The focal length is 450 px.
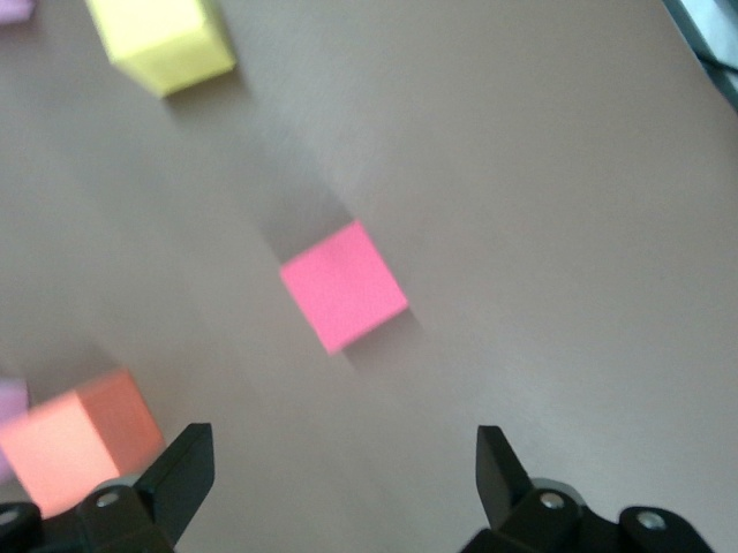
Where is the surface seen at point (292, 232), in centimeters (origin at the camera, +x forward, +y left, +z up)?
(33.5, 6.0, 3.7)

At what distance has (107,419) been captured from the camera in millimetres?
296

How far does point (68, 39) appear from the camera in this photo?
0.326m

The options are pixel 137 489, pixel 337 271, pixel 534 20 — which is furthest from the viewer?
pixel 534 20

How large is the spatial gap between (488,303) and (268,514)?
0.237 meters

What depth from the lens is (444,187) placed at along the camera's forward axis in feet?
1.090

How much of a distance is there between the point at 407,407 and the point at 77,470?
0.739 ft

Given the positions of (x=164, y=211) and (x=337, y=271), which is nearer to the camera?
(x=337, y=271)

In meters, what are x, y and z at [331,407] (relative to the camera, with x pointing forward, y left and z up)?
(0.343, 0.032, -0.097)

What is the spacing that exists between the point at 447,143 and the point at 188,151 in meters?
0.193

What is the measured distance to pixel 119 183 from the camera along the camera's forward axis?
333mm

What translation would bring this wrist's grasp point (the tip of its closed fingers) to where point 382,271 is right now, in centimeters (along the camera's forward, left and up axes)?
(11.2, -1.6, 6.8)

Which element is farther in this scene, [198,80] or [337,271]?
[198,80]

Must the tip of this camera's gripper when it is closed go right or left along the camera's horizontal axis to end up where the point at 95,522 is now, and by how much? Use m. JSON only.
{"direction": "left", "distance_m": 0.050}

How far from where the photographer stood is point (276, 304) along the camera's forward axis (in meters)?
0.338

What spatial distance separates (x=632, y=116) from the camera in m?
0.329

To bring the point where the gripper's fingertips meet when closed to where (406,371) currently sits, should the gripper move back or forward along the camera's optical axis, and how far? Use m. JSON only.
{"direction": "forward", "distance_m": 0.177}

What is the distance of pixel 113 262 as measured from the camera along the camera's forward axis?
33.6 centimetres

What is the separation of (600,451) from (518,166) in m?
0.228

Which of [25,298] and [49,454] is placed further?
[25,298]

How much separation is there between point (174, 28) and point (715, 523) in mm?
524

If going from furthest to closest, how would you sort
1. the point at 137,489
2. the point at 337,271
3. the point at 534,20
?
the point at 534,20 → the point at 337,271 → the point at 137,489

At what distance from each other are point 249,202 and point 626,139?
285mm

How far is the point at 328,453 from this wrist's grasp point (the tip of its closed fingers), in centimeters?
19.6

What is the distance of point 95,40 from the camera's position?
326mm

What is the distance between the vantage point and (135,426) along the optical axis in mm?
318

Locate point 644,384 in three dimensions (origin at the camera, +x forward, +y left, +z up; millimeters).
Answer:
(341, -209, -79)
